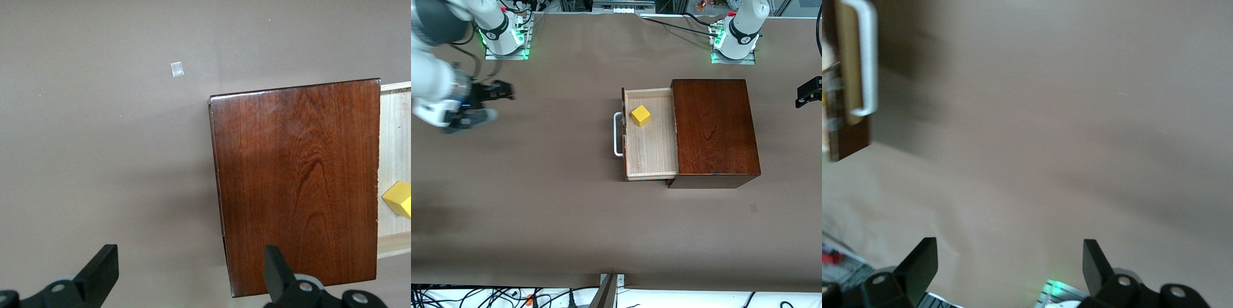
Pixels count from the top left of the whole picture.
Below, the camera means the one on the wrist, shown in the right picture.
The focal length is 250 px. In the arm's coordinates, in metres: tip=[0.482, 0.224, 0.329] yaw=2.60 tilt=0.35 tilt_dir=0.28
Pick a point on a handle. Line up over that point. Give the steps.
Handle: pixel (866, 57)
Spot straight below the gripper: (1064, 124)
Offset right in the picture ≈ -0.283 m
Offset up in the picture ≈ 0.119 m
Picture right, in the arm's axes = (cos(yaw), sin(yaw)) = (cos(2.60), sin(2.60)) = (-0.857, 0.516)
Picture up, in the arm's axes = (-sin(yaw), cos(yaw)) = (-0.516, -0.857)
Move = offset right × picture right + offset up × picture up = -0.283 × (-0.857, 0.516) + 0.119 × (-0.516, -0.857) = (0.181, -0.248) m
Target = tip + move = (0.482, 0.224) + (0.181, -0.248) = (0.663, -0.024) m
Length of the move = √(0.181² + (-0.248)²) = 0.307 m
Lined up before moving (within 0.02 m)? 0.307 ≥ 0.02, so no
